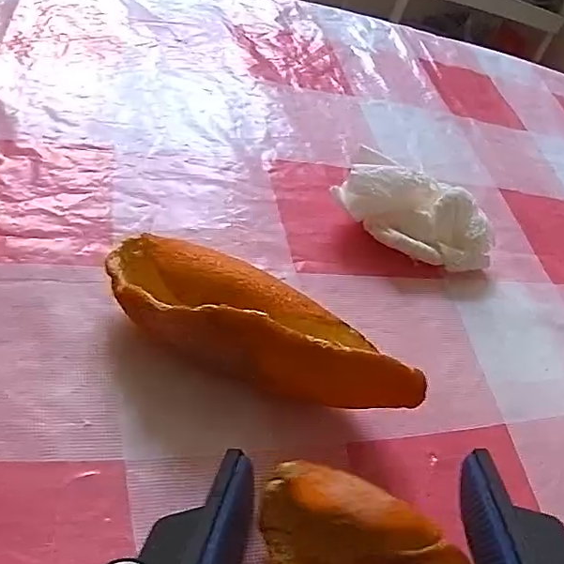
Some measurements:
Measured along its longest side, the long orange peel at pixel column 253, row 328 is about 3 inches.
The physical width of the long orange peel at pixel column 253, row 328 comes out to 1 inch.
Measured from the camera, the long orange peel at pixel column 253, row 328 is 5 inches away.
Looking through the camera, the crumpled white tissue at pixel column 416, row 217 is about 8 inches away.
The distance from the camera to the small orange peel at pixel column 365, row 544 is 4 inches.
